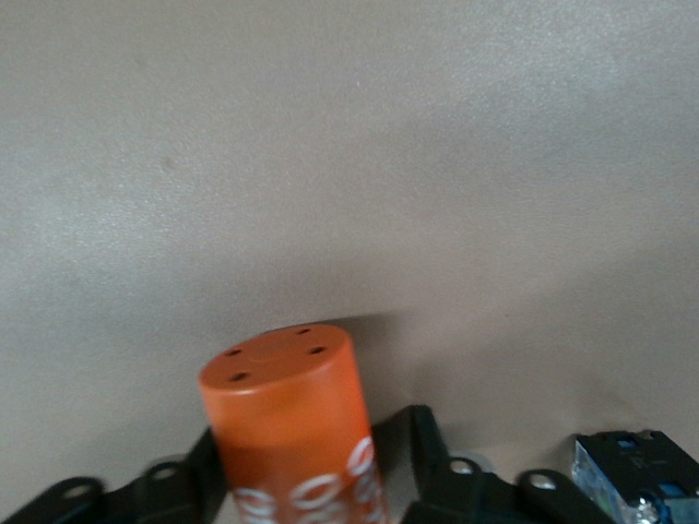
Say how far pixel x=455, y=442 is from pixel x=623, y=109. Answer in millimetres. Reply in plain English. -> Just about 121 millimetres.
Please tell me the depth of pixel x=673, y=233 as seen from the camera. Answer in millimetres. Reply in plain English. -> About 132 millimetres from the camera.
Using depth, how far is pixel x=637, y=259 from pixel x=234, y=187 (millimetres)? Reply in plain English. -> About 131 millimetres.
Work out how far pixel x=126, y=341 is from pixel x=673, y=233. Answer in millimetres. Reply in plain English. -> That's roughly 185 millimetres.
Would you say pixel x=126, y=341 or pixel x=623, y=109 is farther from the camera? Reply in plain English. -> The farther one is pixel x=126, y=341.
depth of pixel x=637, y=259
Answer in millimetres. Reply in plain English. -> It's roughly 134 millimetres from the lens.
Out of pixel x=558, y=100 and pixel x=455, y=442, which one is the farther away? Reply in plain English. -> It's pixel x=455, y=442.
